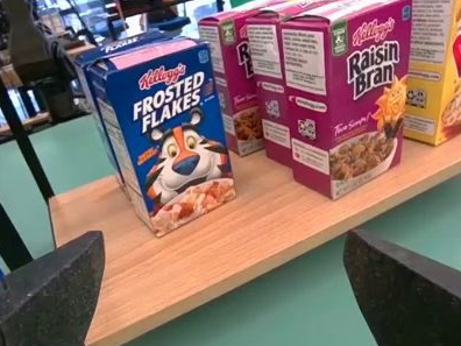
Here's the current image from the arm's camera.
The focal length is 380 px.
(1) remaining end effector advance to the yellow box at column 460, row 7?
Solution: About 17.4 cm.
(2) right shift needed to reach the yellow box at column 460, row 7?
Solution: Yes.
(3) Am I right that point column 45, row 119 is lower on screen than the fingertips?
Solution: No.
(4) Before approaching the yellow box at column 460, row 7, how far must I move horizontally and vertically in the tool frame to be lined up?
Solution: Right 15.9 cm, up 8.0 cm.
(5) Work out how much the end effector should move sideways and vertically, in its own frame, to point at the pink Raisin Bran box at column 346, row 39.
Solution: Right 7.3 cm, up 6.0 cm.
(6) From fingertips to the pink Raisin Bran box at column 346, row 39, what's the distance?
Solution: About 16.6 cm.
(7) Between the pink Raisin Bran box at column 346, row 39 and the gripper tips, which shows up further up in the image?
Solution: The pink Raisin Bran box at column 346, row 39.
